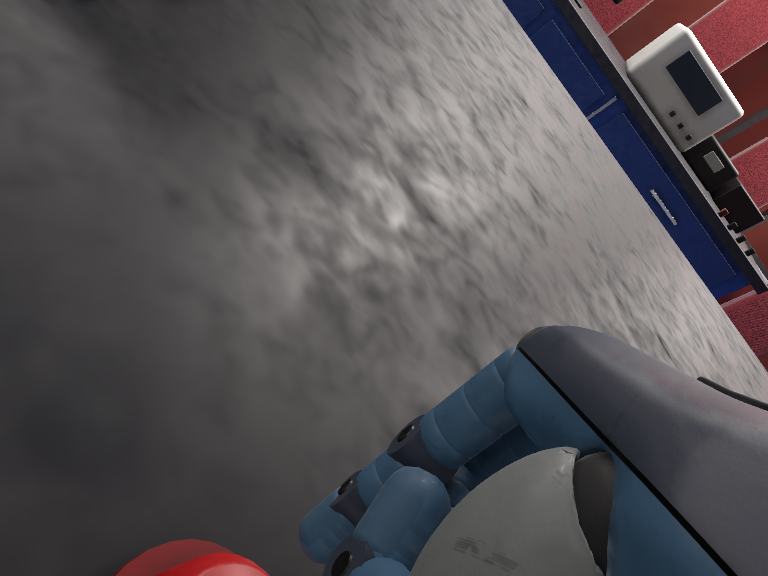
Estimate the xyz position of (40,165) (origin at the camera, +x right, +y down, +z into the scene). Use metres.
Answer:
(-0.139, -0.049, 0.227)

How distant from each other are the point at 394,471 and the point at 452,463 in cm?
1.4

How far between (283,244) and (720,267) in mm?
3360

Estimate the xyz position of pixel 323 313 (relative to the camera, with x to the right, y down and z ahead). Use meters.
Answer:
(-0.033, 0.014, 0.308)

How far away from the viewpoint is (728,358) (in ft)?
3.784

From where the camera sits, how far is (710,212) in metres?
2.939

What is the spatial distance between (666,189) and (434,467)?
3274 millimetres

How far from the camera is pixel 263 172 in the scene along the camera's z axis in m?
0.330

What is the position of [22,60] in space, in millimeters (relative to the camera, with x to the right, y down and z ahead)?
(-158, -99, 245)

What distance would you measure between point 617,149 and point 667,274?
2.104m

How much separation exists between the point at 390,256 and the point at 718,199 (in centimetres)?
343.9

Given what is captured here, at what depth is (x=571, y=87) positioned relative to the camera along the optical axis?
291.4 centimetres

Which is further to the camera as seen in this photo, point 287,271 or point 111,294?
point 287,271

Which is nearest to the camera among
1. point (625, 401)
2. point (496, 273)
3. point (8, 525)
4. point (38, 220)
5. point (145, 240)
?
point (625, 401)

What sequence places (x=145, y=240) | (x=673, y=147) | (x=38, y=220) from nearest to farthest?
(x=38, y=220) < (x=145, y=240) < (x=673, y=147)

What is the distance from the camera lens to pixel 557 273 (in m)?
0.629

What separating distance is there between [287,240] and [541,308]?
1.019 feet

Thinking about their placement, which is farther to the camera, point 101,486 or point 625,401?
point 101,486

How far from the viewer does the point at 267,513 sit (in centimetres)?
22.5

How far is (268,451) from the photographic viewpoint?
23.9 centimetres

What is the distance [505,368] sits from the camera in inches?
4.79

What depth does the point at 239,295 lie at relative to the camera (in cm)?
27.0

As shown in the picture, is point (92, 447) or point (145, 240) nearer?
point (92, 447)
